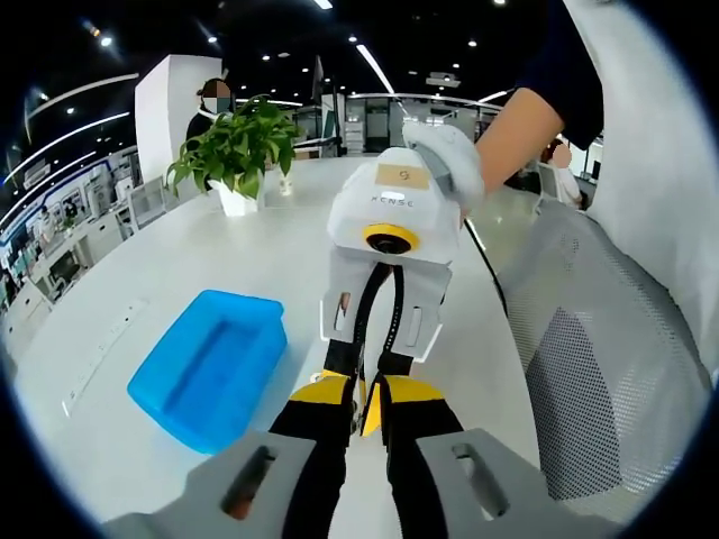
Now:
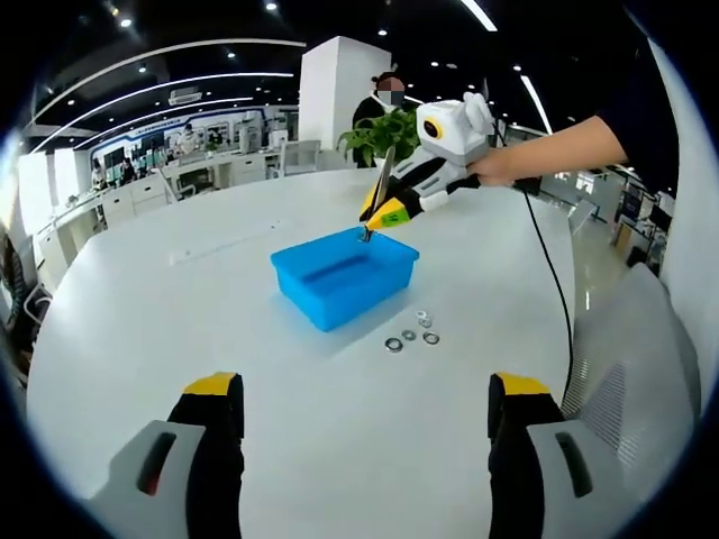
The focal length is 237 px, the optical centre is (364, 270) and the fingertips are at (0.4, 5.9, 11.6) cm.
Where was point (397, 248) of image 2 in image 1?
[257, 306]
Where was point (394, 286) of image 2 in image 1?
[273, 359]
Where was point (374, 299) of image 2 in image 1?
[257, 389]
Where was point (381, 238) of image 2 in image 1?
[236, 299]
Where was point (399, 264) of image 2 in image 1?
[266, 326]
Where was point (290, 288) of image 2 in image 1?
[161, 419]
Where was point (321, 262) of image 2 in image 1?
[183, 359]
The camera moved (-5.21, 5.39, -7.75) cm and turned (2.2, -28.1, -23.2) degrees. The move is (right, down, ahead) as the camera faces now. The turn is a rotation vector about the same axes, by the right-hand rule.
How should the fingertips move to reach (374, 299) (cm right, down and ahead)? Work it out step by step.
Same point in image 1: (257, 389)
Lens distortion: too large to triangulate
Estimated depth ≈ 29.2 cm
Right of the camera = (x - centre x) × depth / focal length = (374 - 364) × 29.2 / 237 = 1.2 cm
Down from the camera = (y - centre y) × depth / focal length = (299 - 270) × 29.2 / 237 = 3.6 cm
From the fingertips = (right, down, depth) - fingertips = (1.2, 3.6, 29.2) - (0.4, 5.9, 11.6) = (0.8, -2.3, 17.6) cm
Would the fingertips close on that exact spot? no
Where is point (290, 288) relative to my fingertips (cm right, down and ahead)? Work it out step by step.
Same point in image 1: (161, 419)
Lens distortion: too large to triangulate
Estimated depth ≈ 27.0 cm
Right of the camera ≈ -8.7 cm
Down from the camera ≈ 2.1 cm
From the fingertips = (right, down, depth) - fingertips = (-8.7, 2.1, 27.0) - (0.4, 5.9, 11.6) = (-9.1, -3.8, 15.4) cm
Would the fingertips close on that exact spot? no
